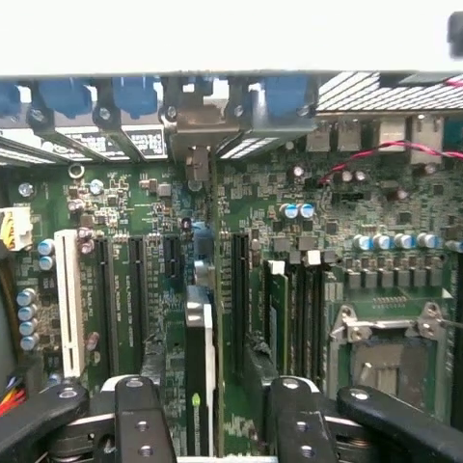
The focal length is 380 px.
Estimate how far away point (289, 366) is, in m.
0.235
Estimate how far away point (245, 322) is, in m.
0.232
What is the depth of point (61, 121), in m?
0.117
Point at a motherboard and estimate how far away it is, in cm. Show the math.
Pixel: (330, 274)
Edges: (22, 324), (456, 274)
Span in pixels = √((456 − 22)² + (324 − 274)²) = 437 px
True span ≈ 27.1 cm
Distance from the camera = focal length × true span / span in pixels = 380 × 27.1 / 437 = 23.6 cm
